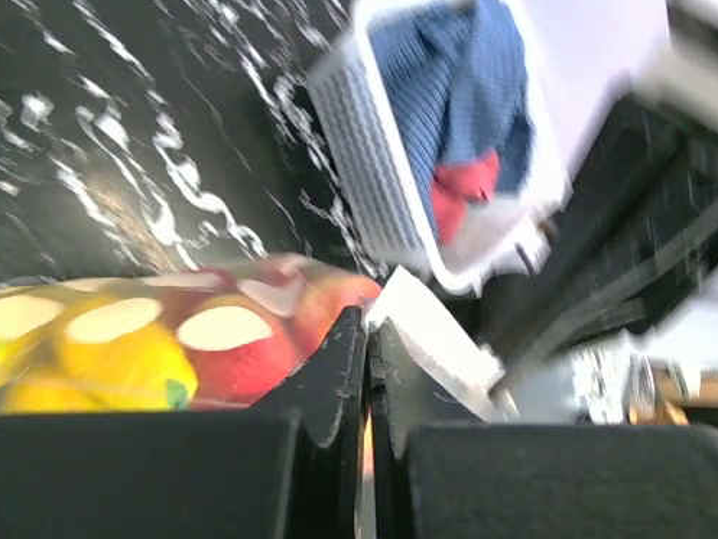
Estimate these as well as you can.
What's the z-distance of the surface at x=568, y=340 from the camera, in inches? ~9.7 in
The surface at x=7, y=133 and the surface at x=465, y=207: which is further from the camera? The surface at x=465, y=207
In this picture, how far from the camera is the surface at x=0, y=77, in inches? ~13.3 in
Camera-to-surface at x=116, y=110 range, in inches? ~15.3 in
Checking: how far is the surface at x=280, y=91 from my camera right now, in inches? ~20.0 in
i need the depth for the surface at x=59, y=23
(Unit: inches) ~14.4 in
